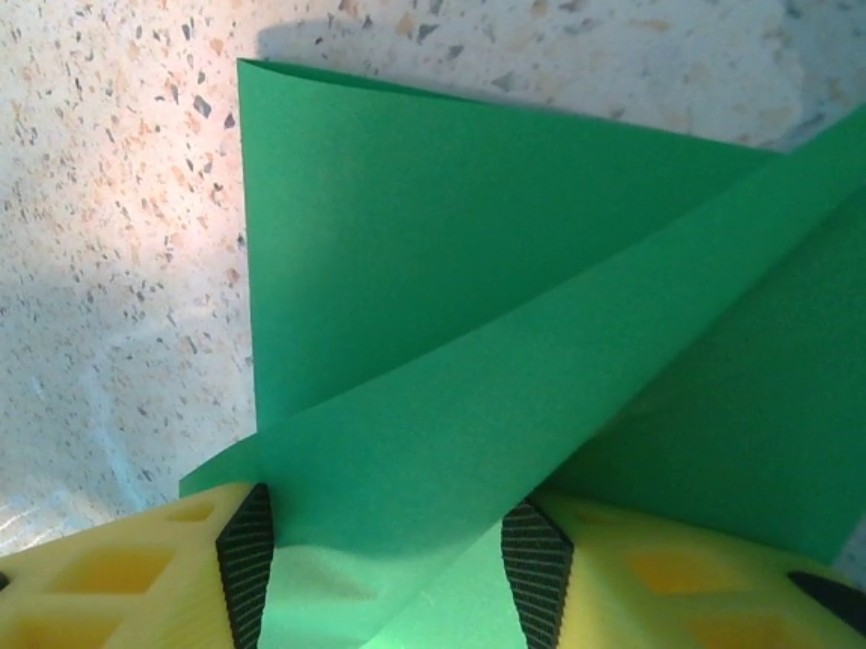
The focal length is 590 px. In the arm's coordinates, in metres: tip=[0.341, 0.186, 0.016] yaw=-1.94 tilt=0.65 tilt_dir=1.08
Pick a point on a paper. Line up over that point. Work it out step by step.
Paper: at (504, 287)
Where the gripper would land: (394, 512)
Error right in the picture: about 0.013 m
Error up in the picture: about 0.039 m
Picture right, in the arm's axes = (cos(yaw), sin(yaw)) = (cos(-1.94), sin(-1.94)) = (-0.361, -0.933)
Picture up, in the arm's axes = (-sin(yaw), cos(yaw)) = (0.933, -0.361)
Move = error right * picture right + error up * picture up = 0.013 * (-0.361, -0.933) + 0.039 * (0.933, -0.361) = (0.032, -0.026) m
New position = tip + move = (0.341, 0.186) + (0.032, -0.026) = (0.373, 0.160) m
Distance to move = sqrt(0.032^2 + (-0.026)^2) = 0.041 m
Lined up to begin with (within 0.02 m)? 0.041 >= 0.02, so no
